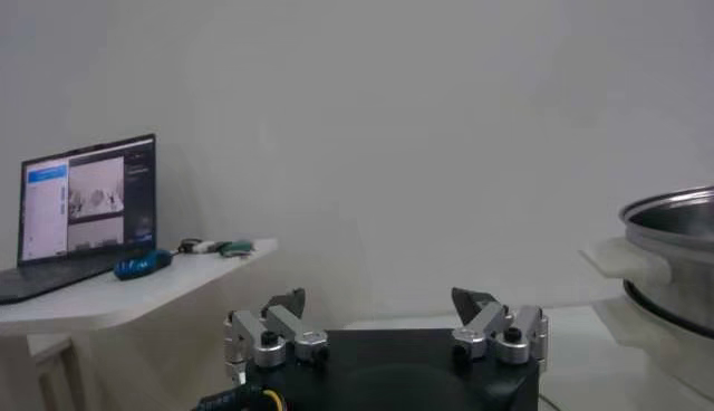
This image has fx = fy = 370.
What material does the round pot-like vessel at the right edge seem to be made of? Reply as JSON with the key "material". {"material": "metal"}
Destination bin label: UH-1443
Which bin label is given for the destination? UH-1443
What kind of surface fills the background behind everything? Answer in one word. Wall
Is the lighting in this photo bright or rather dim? The lighting is rather dim and flat.
how much farther is point [192, 389] compared to the laptop near [79, 211]
Measure in centimeters. 16.2 cm
